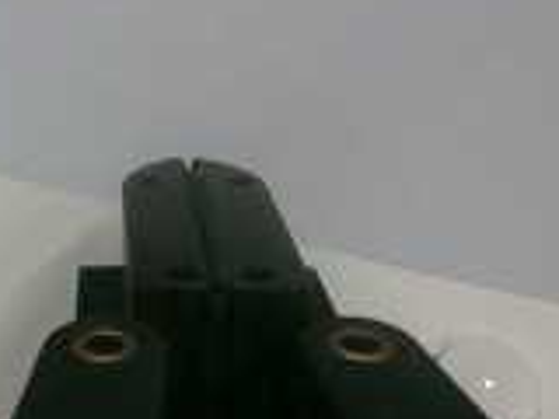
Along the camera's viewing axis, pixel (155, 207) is 9.9 centimeters out.
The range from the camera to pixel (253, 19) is 19.0 centimeters.
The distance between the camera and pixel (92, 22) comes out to 18.2 centimeters.
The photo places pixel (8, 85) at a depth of 16.8 centimeters.
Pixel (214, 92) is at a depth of 17.6 centimeters.
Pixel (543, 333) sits 12.0 centimeters from the camera.
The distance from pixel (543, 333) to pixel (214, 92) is 8.9 centimeters.
